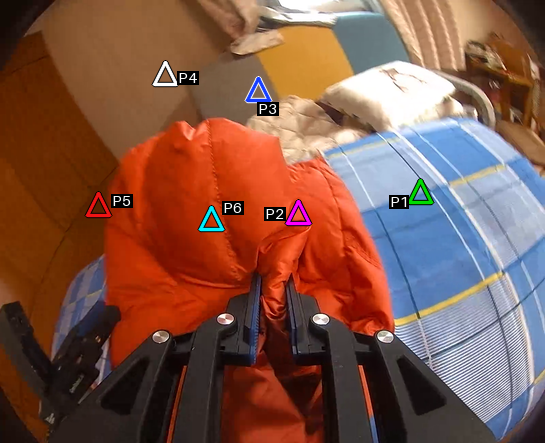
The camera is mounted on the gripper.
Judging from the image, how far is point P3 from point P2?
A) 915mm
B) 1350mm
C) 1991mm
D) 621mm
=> A) 915mm
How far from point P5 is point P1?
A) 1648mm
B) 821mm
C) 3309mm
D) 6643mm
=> A) 1648mm
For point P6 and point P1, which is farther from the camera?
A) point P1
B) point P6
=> A) point P1
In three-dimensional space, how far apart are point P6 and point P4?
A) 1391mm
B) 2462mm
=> A) 1391mm
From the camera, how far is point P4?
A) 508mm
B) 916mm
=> B) 916mm
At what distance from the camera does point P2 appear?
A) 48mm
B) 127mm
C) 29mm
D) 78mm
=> B) 127mm
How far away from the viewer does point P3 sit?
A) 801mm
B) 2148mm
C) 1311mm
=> A) 801mm
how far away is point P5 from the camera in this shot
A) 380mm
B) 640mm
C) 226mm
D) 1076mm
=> D) 1076mm
